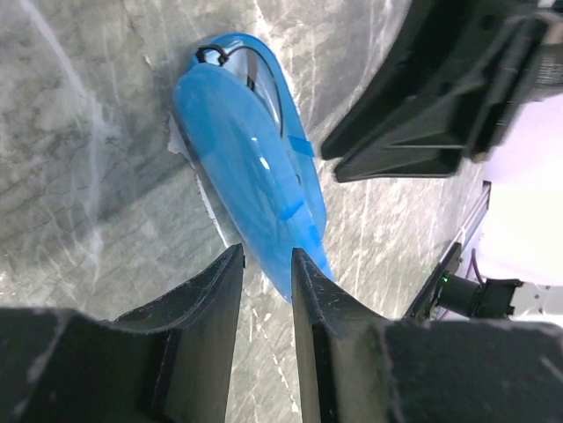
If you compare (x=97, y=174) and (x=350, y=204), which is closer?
(x=97, y=174)

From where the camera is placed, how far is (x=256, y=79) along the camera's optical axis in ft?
0.590

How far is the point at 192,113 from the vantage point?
0.505 feet

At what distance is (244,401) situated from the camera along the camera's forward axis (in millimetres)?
287

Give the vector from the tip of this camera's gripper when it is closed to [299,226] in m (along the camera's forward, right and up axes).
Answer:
(0.011, 0.015, 0.012)

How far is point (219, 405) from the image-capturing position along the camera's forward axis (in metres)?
0.097

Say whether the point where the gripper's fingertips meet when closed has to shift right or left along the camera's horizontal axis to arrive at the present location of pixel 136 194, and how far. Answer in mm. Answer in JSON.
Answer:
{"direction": "left", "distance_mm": 67}

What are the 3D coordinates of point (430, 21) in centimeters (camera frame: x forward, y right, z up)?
(19.3, 8.5, 10.8)

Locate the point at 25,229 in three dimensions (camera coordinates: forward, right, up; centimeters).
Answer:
(14.2, -10.7, -0.7)

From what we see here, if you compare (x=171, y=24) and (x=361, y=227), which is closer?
(x=171, y=24)

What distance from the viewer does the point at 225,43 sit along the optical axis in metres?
0.164

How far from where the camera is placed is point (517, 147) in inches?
26.03

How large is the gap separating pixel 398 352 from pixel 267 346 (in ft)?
0.914

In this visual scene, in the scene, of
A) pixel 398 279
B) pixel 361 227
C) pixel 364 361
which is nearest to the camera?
pixel 364 361

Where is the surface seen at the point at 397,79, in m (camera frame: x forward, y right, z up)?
(0.212, 0.072, 0.083)

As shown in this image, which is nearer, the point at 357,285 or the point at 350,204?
the point at 350,204

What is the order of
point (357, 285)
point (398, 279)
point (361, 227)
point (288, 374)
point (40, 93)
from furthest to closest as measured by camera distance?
point (398, 279) > point (357, 285) > point (361, 227) > point (288, 374) > point (40, 93)

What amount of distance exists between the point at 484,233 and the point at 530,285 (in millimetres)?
348

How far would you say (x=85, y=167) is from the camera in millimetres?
153

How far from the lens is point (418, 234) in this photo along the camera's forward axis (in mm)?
495

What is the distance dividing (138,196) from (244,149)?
0.220 ft

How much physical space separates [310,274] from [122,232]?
0.365 feet

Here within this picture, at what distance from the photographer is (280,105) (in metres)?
0.191

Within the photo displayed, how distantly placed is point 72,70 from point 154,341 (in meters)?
0.139

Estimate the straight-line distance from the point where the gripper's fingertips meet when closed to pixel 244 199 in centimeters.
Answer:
2.8

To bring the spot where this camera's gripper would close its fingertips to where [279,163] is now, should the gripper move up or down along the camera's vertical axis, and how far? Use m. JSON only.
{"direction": "up", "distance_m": 0.039}

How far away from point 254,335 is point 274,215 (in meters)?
0.152
